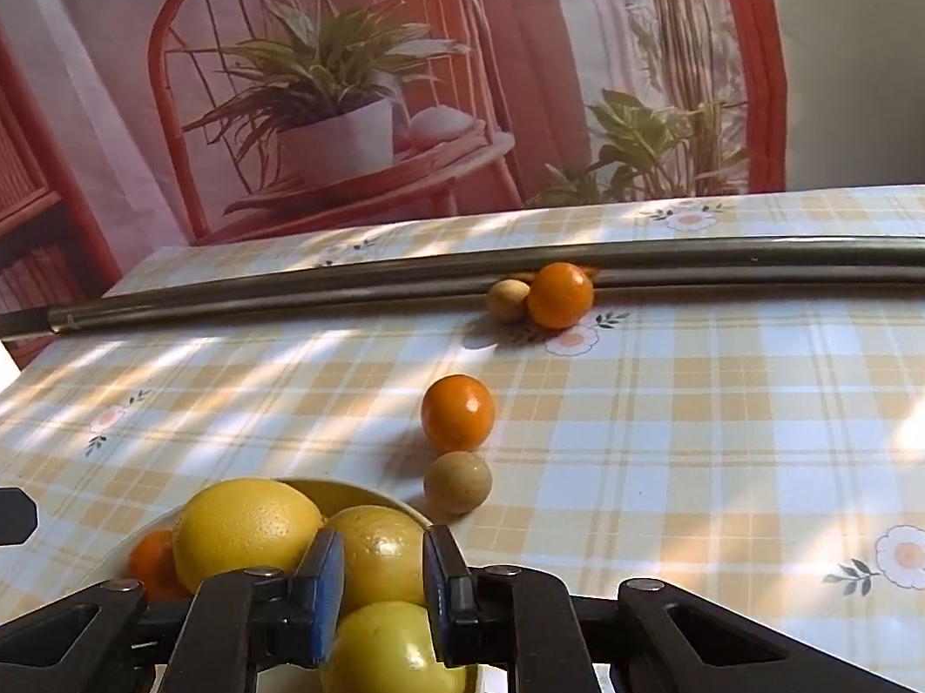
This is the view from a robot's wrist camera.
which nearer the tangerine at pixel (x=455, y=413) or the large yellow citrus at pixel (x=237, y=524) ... the large yellow citrus
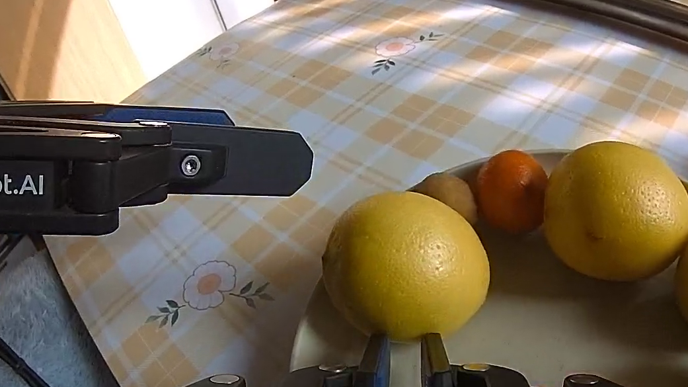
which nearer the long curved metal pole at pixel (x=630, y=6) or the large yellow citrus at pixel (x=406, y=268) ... the large yellow citrus
